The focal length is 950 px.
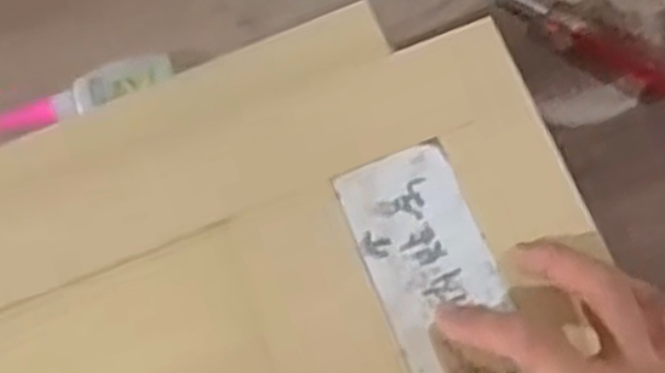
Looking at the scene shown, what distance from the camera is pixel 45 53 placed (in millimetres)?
590

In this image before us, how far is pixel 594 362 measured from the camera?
1.215 ft

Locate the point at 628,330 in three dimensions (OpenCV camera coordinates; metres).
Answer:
(0.122, 0.059, 0.379)

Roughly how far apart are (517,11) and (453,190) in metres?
0.16

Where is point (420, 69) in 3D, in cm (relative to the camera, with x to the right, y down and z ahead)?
(4.6, -5.9, 48.6)

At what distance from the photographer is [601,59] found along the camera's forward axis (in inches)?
21.29

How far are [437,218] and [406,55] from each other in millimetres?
93

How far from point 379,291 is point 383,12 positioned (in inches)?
7.67

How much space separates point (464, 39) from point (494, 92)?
0.109 ft

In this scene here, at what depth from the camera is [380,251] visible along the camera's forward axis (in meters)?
0.45

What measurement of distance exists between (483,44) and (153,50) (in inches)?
8.29

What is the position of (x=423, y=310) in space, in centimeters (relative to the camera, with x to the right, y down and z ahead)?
(4.2, 5.7, 43.3)

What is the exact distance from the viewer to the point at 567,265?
1.319 ft

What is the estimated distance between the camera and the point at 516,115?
46.3cm

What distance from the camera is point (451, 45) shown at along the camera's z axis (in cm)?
48.4

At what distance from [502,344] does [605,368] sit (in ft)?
0.15

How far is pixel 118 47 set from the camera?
585 millimetres

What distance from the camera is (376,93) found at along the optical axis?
48.8 cm
